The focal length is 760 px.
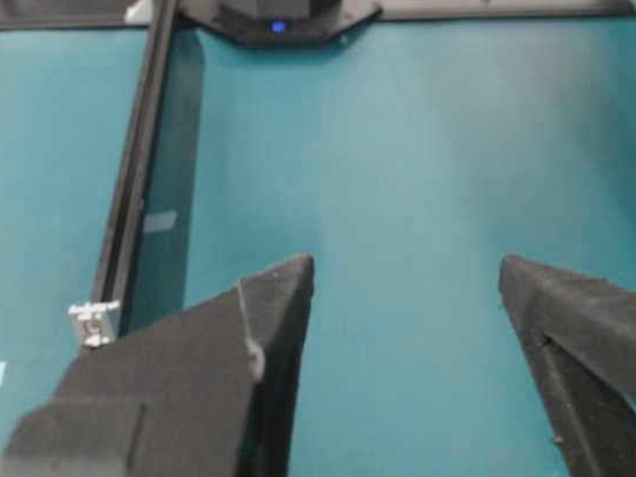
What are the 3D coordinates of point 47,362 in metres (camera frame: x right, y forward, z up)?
(-0.161, 0.447, -0.073)

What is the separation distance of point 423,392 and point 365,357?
0.134 ft

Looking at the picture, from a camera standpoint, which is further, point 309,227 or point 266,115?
point 266,115

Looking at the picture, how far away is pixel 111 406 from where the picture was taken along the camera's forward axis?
77 millimetres

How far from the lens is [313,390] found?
0.430 metres

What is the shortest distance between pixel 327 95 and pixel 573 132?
210 mm

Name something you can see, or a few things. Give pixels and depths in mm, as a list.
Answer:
- metal fitting [94, 321]: 395 mm

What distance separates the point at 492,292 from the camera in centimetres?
48.6

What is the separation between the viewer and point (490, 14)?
772mm

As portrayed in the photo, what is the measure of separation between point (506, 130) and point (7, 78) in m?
0.446

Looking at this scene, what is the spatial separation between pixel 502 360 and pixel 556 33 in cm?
42.9

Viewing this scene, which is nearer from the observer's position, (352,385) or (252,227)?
(352,385)

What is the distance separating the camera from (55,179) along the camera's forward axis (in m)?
0.577

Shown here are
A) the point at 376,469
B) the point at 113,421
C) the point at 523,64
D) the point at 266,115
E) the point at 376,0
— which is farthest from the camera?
the point at 376,0

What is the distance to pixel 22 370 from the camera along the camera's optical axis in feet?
1.452

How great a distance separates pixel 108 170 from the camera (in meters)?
0.585

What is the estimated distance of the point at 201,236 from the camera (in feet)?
1.738

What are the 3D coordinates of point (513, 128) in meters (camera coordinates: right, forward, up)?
(0.162, 0.626, 0.091)
